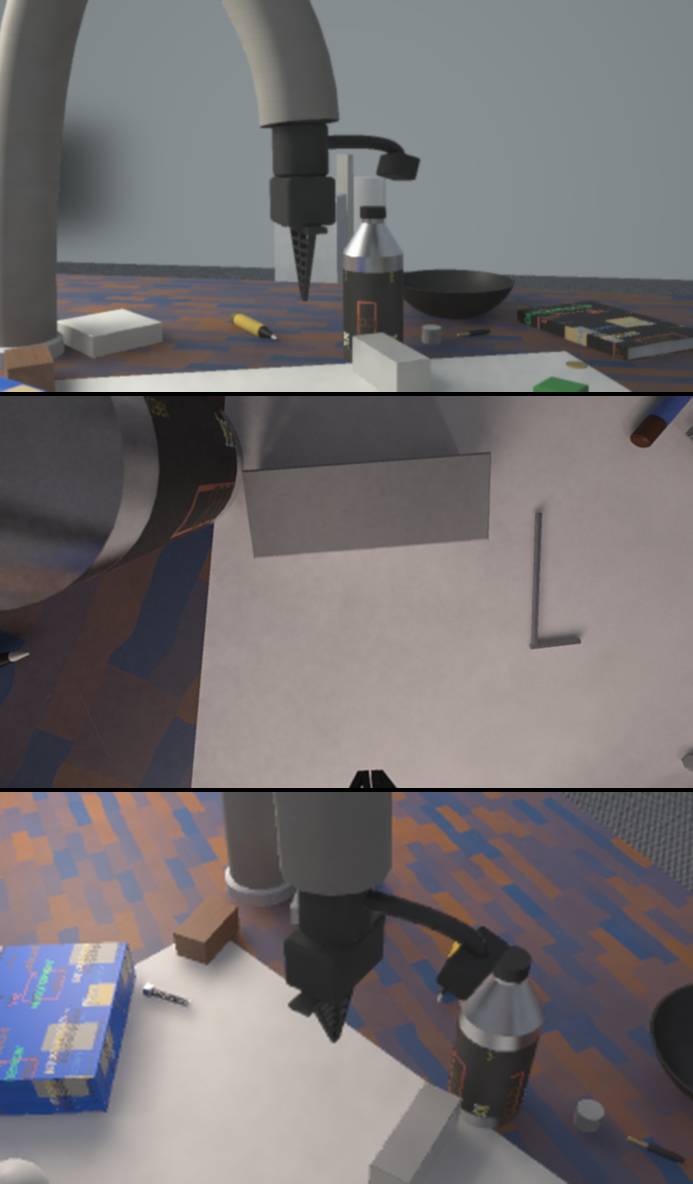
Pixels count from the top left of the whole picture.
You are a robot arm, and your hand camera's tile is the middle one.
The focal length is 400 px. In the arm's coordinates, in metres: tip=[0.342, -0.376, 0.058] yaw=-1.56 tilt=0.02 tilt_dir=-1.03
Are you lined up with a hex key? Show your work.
Hex key: at (536, 594)
Going straight down, the gripper lands at: (352, 657)
Error right in the image: about 0.101 m
Error up in the image: about 0.035 m
Image right, in the arm's axes = (cos(yaw), sin(yaw)) = (cos(-1.56), sin(-1.56)) = (0.011, -1.000)
Image up, in the arm's axes = (-sin(yaw), cos(yaw)) = (1.000, 0.011)
Move = error right * image right + error up * image up = 0.101 * (0.011, -1.000) + 0.035 * (1.000, 0.011) = (0.036, -0.101) m
Target = tip + move = (0.342, -0.376) + (0.036, -0.101) = (0.378, -0.477) m
Length of the move = sqrt(0.036^2 + (-0.101)^2) = 0.107 m
Lined up (within 0.02 m)? 0.107 >= 0.02, so no
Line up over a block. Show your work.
Block: at (368, 504)
Going straight down, the gripper lands at: (352, 657)
Error right in the image: about 0.006 m
Error up in the image: about 0.088 m
Image right, in the arm's axes = (cos(yaw), sin(yaw)) = (cos(-1.56), sin(-1.56)) = (0.011, -1.000)
Image up, in the arm's axes = (-sin(yaw), cos(yaw)) = (1.000, 0.011)
Move = error right * image right + error up * image up = 0.006 * (0.011, -1.000) + 0.088 * (1.000, 0.011) = (0.088, -0.005) m
Target = tip + move = (0.342, -0.376) + (0.088, -0.005) = (0.430, -0.381) m
Length of the move = sqrt(0.088^2 + (-0.005)^2) = 0.088 m
Lined up already (within 0.02 m)? 0.088 >= 0.02, so no
